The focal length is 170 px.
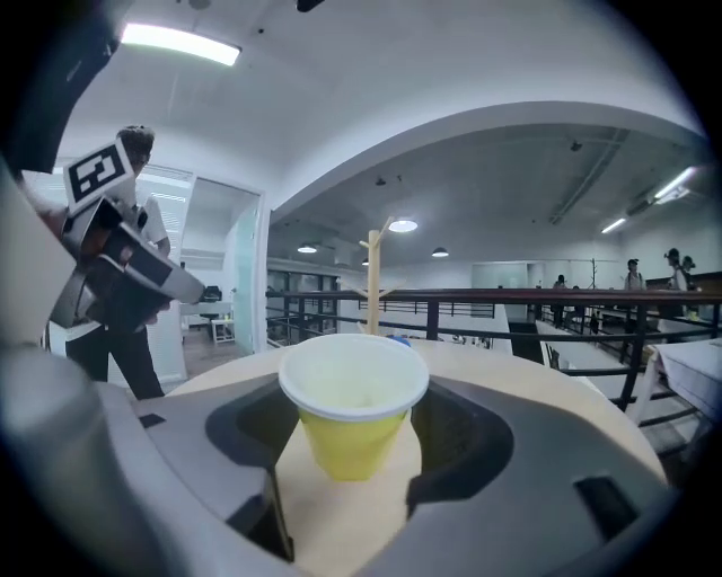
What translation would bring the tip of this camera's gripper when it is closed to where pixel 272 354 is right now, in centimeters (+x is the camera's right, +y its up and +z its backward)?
(-29.4, -17.3, -44.0)

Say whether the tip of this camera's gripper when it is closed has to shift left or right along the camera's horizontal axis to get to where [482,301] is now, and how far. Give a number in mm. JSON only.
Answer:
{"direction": "right", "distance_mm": 652}

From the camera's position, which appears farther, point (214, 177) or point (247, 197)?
point (247, 197)

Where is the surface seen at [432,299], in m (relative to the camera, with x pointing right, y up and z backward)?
(0.432, -0.049, -0.934)

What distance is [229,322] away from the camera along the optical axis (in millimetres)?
2625

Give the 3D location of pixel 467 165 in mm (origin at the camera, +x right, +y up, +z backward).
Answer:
(2115, 2423, -2494)

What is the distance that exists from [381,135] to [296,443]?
68.27 inches

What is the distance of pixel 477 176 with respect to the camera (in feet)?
8.965

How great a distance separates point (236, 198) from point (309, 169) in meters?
1.232

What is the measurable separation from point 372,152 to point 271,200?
1638mm

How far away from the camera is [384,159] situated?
4.144 ft

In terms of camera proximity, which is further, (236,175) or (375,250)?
(236,175)

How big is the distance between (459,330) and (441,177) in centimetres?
349.8

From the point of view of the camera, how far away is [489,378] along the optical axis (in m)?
0.347

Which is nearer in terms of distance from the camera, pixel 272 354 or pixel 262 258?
pixel 272 354

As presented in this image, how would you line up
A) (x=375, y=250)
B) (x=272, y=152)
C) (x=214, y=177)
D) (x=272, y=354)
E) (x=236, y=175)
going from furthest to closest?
1. (x=272, y=152)
2. (x=236, y=175)
3. (x=214, y=177)
4. (x=272, y=354)
5. (x=375, y=250)

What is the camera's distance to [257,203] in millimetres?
2011

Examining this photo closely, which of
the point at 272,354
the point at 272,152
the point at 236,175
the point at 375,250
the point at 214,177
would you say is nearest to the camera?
the point at 375,250

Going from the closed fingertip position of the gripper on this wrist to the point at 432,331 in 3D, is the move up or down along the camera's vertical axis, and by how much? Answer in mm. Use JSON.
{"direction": "down", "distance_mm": 189}

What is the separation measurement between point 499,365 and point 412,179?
12.305 ft

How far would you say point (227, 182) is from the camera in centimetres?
161.1

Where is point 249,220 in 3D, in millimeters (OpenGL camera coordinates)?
(-1564, 1027, -2133)

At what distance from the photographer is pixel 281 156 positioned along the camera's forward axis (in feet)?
6.902

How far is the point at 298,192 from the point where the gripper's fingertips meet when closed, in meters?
2.139

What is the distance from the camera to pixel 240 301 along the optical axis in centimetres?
225.2

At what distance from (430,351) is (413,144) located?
147.3 centimetres

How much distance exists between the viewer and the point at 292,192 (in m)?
1.838
